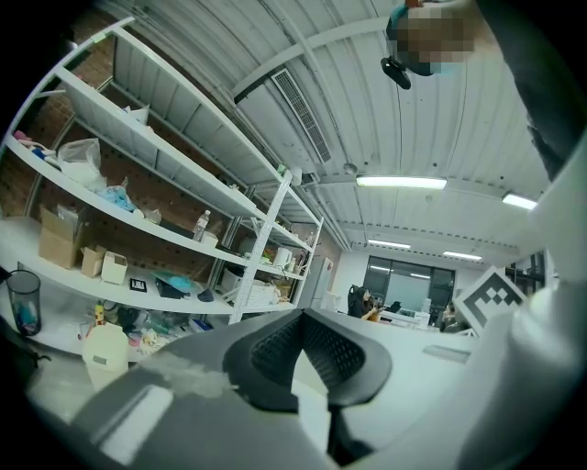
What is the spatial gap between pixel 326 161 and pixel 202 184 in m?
1.558

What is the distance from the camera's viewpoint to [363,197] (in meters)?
2.585

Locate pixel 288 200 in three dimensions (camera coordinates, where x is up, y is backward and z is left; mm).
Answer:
(454, -1647, 102)

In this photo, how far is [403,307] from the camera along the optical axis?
147.70 inches

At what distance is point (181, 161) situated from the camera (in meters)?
0.576

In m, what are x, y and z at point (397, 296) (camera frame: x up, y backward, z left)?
(-2.059, -3.985, -3.500)

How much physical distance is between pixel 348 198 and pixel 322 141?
1.538 m

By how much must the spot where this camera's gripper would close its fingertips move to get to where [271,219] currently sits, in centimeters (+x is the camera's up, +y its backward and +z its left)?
(21.6, -112.1, 24.1)

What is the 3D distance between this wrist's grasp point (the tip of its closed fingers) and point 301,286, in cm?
184.7

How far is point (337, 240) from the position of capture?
433.3 cm

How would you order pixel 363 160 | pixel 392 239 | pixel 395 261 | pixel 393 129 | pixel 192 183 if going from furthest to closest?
pixel 395 261 → pixel 392 239 → pixel 363 160 → pixel 393 129 → pixel 192 183

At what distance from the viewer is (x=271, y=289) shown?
1.390 metres

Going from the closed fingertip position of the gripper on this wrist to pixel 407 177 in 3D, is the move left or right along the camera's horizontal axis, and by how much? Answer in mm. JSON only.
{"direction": "right", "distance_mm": 1315}

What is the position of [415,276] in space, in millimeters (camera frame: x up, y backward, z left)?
(-1392, -3957, -4249)

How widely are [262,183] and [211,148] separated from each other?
2.073ft

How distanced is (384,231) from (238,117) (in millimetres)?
3742

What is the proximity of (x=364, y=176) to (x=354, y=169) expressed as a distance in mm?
187

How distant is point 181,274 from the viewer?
1.130 metres

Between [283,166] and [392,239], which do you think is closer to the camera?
[283,166]

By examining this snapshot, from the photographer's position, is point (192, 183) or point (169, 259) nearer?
point (192, 183)

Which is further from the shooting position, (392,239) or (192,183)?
(392,239)

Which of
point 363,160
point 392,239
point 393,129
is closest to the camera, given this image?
point 393,129

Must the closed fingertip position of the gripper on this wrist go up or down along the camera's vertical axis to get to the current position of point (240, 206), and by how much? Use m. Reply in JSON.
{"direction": "up", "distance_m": 0.293}

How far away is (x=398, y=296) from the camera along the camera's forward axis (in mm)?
3976

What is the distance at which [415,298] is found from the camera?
12.066 ft

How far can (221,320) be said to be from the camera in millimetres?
1347

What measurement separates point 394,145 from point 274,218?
176.6 cm
